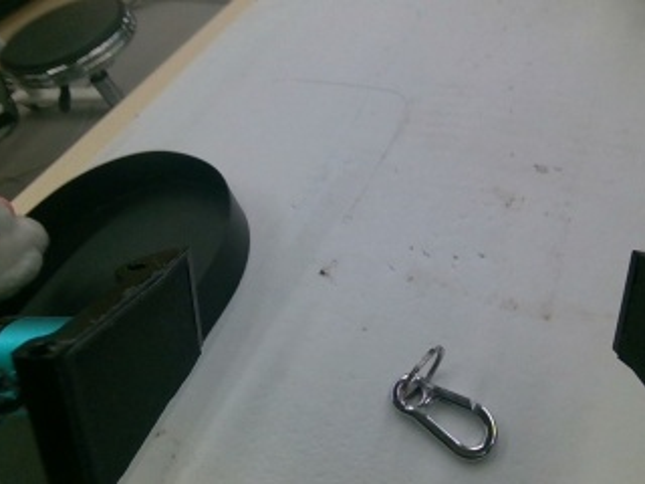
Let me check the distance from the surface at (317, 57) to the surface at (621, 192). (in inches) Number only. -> 10.8
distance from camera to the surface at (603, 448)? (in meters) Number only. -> 0.165
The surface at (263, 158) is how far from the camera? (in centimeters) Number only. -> 32.7
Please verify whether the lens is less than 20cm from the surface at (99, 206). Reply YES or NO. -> NO
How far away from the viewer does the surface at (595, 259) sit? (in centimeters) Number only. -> 21.3
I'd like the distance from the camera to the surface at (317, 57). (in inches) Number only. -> 15.5
